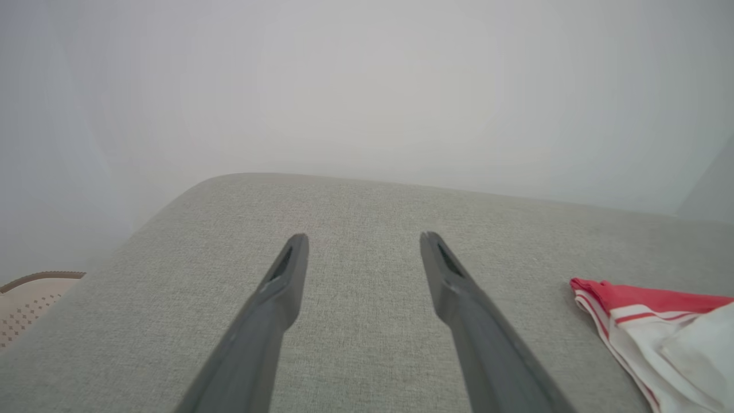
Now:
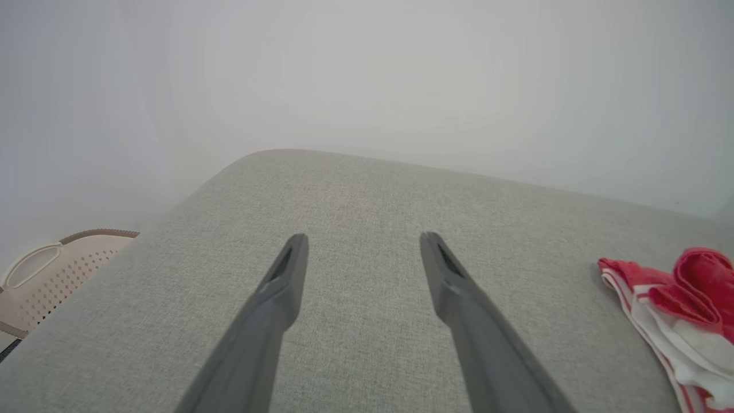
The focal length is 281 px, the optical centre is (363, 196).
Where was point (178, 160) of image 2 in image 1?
[131, 189]
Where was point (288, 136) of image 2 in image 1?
[248, 157]
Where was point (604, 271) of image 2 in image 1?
[577, 293]
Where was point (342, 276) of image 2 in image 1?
[293, 328]
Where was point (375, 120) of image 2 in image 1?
[338, 135]
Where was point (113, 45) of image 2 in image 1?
[48, 71]
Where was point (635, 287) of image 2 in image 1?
[612, 311]
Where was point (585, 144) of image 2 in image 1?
[549, 148]
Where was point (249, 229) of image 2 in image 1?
[189, 275]
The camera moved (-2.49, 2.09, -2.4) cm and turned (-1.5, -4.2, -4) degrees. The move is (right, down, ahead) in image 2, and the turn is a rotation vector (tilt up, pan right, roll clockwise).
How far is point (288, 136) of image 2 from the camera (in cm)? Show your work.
In image 1: (248, 157)
Lens distortion: small
With the camera's turn undone = (248, 157) rotated by (1.5, 4.2, 4) degrees = (274, 144)
Parallax in x = 274 - 288 = -14 px
Pixels from centre = 274 - 363 = -89 px
Depth = (focal length × move right - pixels from centre × move ahead) / parallax = (281 × (-2.49) - (-89) × (-2.4)) / (-14) = (-699.69 - 213.6) / (-14) = -913.29 / (-14) = 65.2 cm
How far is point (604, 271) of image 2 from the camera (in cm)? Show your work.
In image 1: (577, 293)
Lens distortion: too large to triangulate
Depth by eye ≈ 24.0 cm
